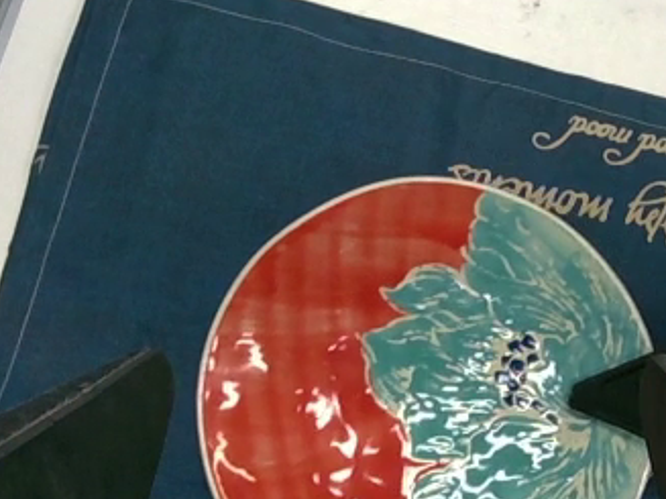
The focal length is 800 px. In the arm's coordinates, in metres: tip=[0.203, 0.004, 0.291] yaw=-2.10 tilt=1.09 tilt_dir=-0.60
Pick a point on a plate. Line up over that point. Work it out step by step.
Plate: pixel (410, 477)
Spot straight below the gripper: (359, 410)
Gap right in the image ≈ 0.025 m
Gap up in the image ≈ -0.032 m
Image right, in the arm's axes = (cos(yaw), sin(yaw)) = (cos(-2.10), sin(-2.10)) = (-0.505, -0.863)
Image up, in the arm's axes = (-sin(yaw), cos(yaw)) = (0.863, -0.505)
Move = gap right * image right + gap up * image up = 0.025 * (-0.505, -0.863) + (-0.032) * (0.863, -0.505) = (-0.040, -0.005) m
Goal = tip + move = (0.203, 0.004) + (-0.040, -0.005) = (0.163, -0.001) m
Distance to move = sqrt((-0.040)^2 + (-0.005)^2) = 0.040 m
Lined up to begin with (within 0.02 m)? 0.040 >= 0.02, so no
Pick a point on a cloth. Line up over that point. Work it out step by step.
Cloth: pixel (220, 108)
Spot straight below the gripper: (359, 410)
Gap right in the image ≈ -0.080 m
Gap up in the image ≈ 0.166 m
Image right, in the arm's axes = (cos(yaw), sin(yaw)) = (cos(-2.10), sin(-2.10)) = (-0.505, -0.863)
Image up, in the arm's axes = (-sin(yaw), cos(yaw)) = (0.863, -0.505)
Move = gap right * image right + gap up * image up = -0.080 * (-0.505, -0.863) + 0.166 * (0.863, -0.505) = (0.184, -0.015) m
Goal = tip + move = (0.203, 0.004) + (0.184, -0.015) = (0.387, -0.011) m
Distance to move = sqrt(0.184^2 + (-0.015)^2) = 0.185 m
Lined up to begin with (within 0.02 m)? 0.185 >= 0.02, so no
